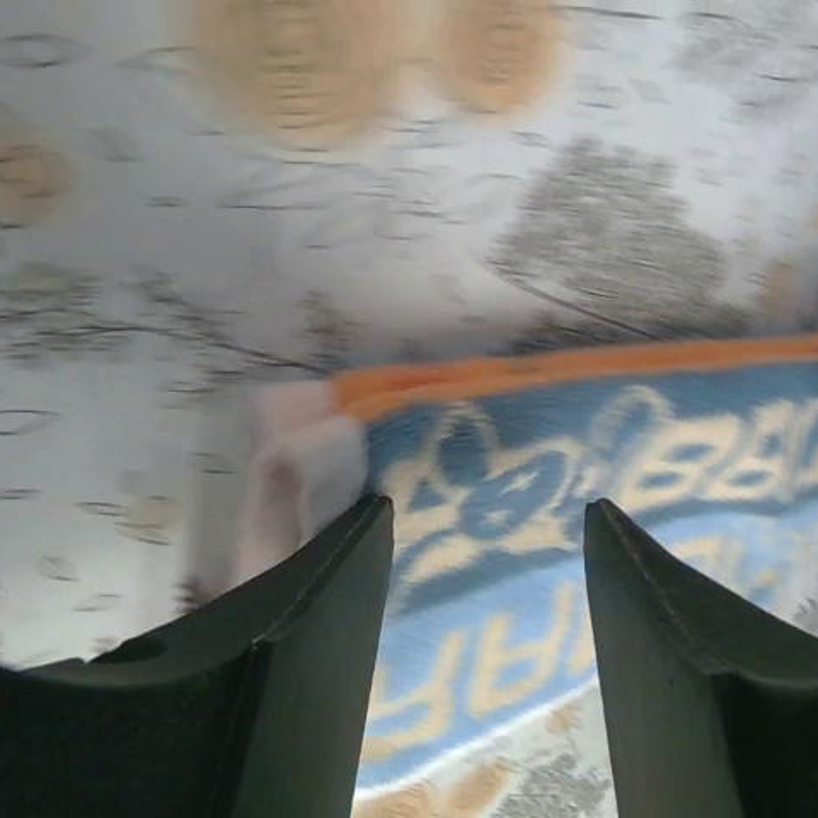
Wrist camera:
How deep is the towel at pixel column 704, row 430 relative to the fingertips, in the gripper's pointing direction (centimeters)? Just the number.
6.4
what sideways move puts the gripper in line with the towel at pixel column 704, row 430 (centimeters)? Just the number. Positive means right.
6.7
